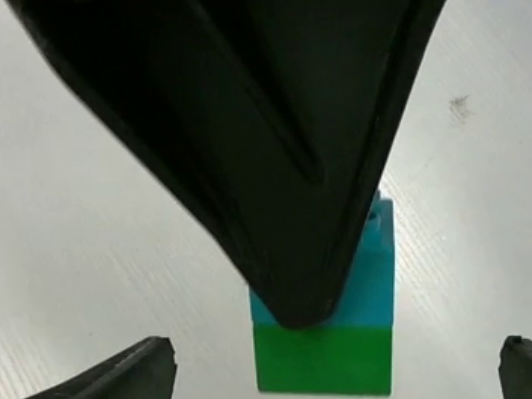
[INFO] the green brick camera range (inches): 5.4
